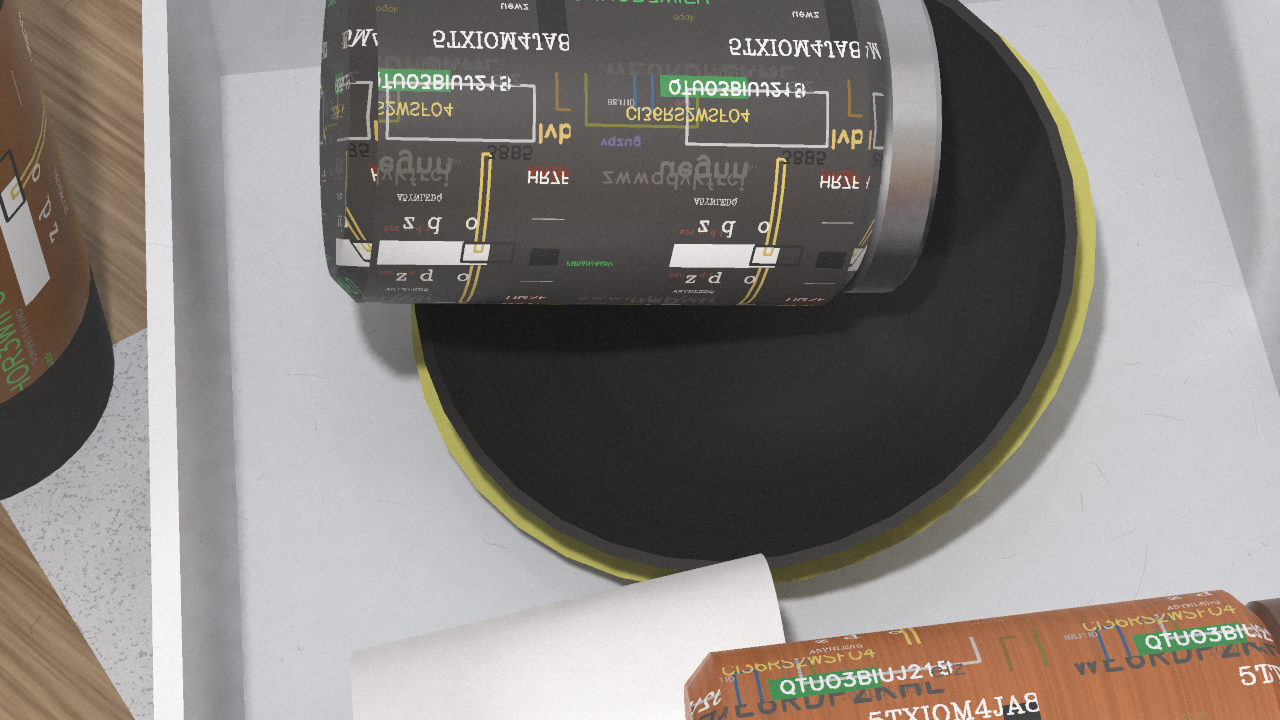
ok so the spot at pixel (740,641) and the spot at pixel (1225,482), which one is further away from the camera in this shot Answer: spot at pixel (1225,482)
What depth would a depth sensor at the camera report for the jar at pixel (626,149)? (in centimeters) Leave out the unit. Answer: 66.6
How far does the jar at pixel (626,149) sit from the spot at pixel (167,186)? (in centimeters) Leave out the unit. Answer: 11.1
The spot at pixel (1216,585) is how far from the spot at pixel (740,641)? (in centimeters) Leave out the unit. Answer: 16.5
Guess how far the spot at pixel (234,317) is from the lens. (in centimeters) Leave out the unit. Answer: 79.8
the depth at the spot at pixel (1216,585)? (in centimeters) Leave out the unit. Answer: 74.1
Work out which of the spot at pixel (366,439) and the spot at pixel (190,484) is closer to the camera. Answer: spot at pixel (190,484)
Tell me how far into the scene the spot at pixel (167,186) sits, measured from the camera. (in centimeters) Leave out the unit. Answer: 67.5
